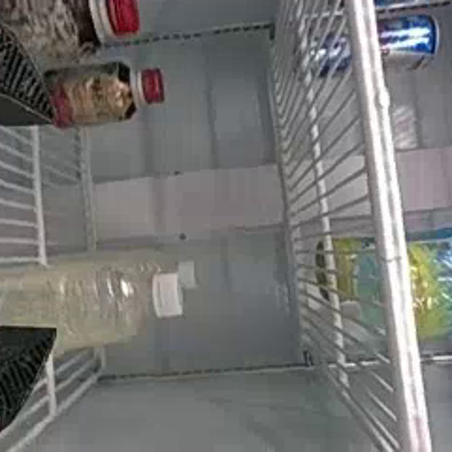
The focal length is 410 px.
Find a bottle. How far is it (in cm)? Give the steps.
Location: (98, 91)
Opposite edges: (103, 65), (110, 121)
Apparent size = √((110 - 103)² + (121 - 65)²) = 56 px
Physical size ≈ 5.8 cm
Depth = focal length × physical size / apparent size = 410 × 5.8 / 56 = 42.5 cm
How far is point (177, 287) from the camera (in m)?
0.291
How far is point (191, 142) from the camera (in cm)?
60.0
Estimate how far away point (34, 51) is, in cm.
31.7
